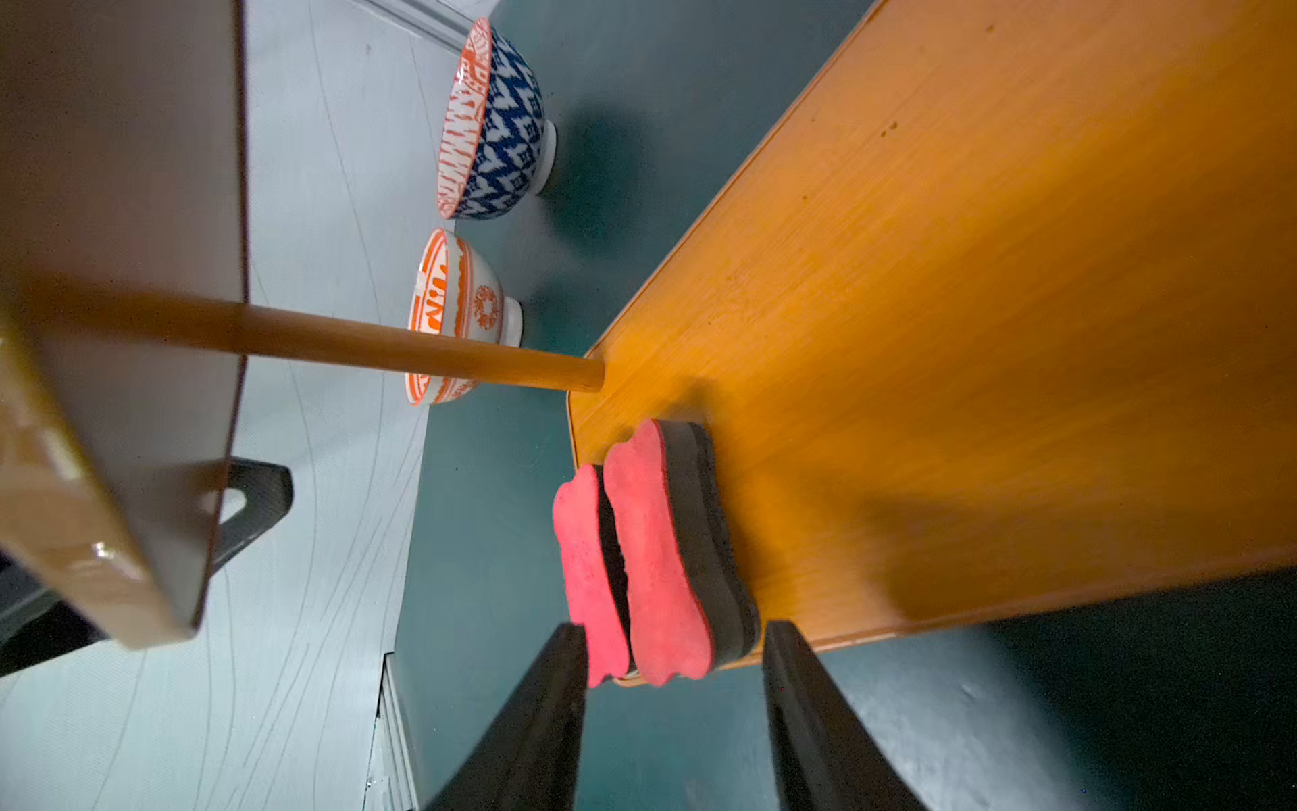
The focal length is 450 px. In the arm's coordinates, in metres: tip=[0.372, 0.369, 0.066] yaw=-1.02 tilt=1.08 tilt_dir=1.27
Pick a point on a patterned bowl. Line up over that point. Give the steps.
Patterned bowl: at (497, 136)
Spot straight below the gripper: (810, 632)
Gap right in the image ≈ -0.155 m
Gap up in the image ≈ 0.233 m
Image right, in the arm's axes = (cos(yaw), sin(yaw)) = (cos(-1.02), sin(-1.02)) = (0.523, -0.852)
Image up, in the arm's axes = (-sin(yaw), cos(yaw)) = (0.852, 0.523)
Move = gap right · image right + gap up · image up = -0.155 · (0.523, -0.852) + 0.233 · (0.852, 0.523) = (0.117, 0.254) m
Target = tip + move = (0.372, 0.369) + (0.117, 0.254) = (0.489, 0.623) m
Length of the move = √(0.117² + 0.254²) = 0.280 m
Lined up already (within 0.02 m)? 0.280 ≥ 0.02, so no
